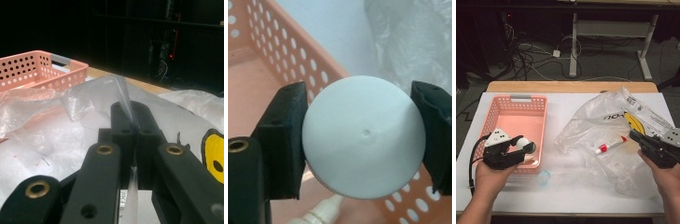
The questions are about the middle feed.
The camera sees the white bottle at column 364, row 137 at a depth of 76 millimetres.
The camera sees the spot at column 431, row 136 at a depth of 78 millimetres.
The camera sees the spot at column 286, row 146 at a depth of 69 millimetres.
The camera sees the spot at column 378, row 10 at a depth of 243 millimetres.
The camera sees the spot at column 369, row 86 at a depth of 83 millimetres.
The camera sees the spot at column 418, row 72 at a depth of 205 millimetres.
